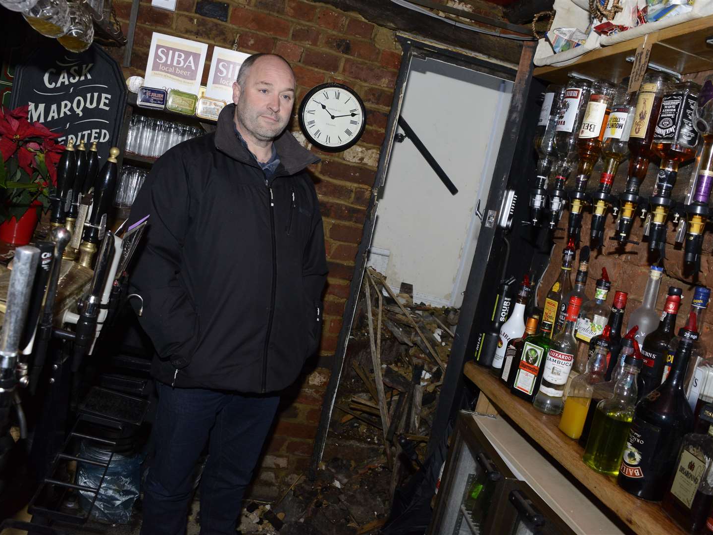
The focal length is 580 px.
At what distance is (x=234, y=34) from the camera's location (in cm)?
271

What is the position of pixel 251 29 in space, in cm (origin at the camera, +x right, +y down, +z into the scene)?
(-49, -112, 272)

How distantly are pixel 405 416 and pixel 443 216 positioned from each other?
1954 millimetres

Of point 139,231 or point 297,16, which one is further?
point 297,16

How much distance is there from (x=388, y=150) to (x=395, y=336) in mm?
1545

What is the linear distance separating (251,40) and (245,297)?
138 centimetres

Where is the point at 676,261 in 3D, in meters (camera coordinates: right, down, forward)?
(1.00, -0.02, 1.77)

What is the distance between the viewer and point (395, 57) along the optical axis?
286 cm

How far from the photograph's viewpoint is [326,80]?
2.81 metres

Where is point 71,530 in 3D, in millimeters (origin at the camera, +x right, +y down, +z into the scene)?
(-1134, 1045, 2325)

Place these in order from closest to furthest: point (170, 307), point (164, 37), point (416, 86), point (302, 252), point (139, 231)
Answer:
point (139, 231) < point (170, 307) < point (302, 252) < point (164, 37) < point (416, 86)

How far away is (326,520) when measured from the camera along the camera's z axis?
9.64ft

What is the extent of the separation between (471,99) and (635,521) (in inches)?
158

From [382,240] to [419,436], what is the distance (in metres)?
1.88

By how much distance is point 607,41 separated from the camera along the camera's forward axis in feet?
5.80

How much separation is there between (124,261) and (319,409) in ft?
6.27

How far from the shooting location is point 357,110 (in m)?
2.84

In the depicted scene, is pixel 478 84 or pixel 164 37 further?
pixel 478 84

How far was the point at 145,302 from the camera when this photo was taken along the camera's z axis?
1907 millimetres

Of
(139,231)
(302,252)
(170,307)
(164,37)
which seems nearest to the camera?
(139,231)

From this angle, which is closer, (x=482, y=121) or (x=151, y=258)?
(x=151, y=258)

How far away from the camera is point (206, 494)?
2296 mm

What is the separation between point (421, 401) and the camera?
3.59m
